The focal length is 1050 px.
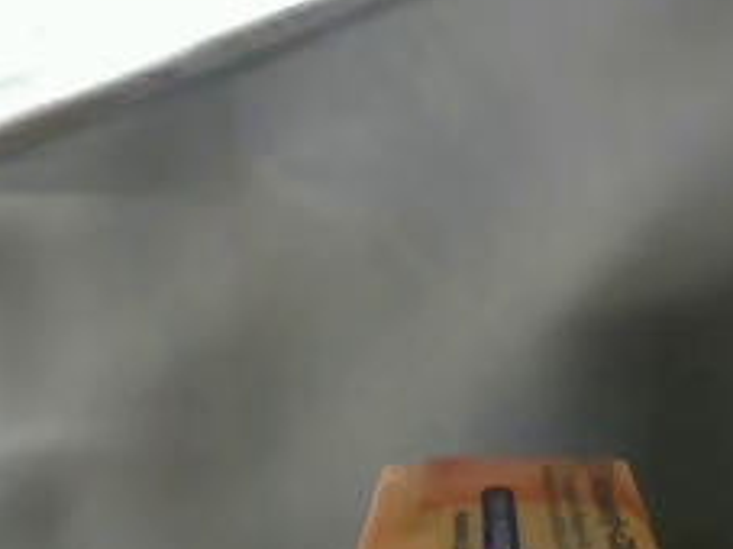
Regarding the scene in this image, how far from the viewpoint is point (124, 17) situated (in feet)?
0.357

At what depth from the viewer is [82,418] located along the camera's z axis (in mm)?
142

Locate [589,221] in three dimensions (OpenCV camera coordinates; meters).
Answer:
(0.029, -0.007, 0.134)

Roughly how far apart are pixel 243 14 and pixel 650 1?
0.052 metres

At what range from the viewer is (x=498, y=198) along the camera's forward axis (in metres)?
0.134

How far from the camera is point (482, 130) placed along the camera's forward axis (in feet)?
0.436

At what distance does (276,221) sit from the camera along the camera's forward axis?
5.37 inches

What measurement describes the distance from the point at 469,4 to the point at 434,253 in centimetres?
3.1

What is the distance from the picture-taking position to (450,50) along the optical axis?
0.432 feet

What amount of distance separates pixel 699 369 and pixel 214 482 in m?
0.067

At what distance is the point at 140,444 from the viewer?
5.60 inches

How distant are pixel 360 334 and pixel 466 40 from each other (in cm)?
3.9

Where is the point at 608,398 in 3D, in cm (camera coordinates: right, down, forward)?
(3.3, 1.7, 13.7)

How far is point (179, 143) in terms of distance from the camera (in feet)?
0.445

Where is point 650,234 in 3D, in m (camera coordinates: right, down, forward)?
(0.037, -0.005, 0.134)

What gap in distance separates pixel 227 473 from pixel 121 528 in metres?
0.016

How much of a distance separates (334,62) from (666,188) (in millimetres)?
44

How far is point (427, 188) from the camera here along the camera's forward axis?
0.135 meters
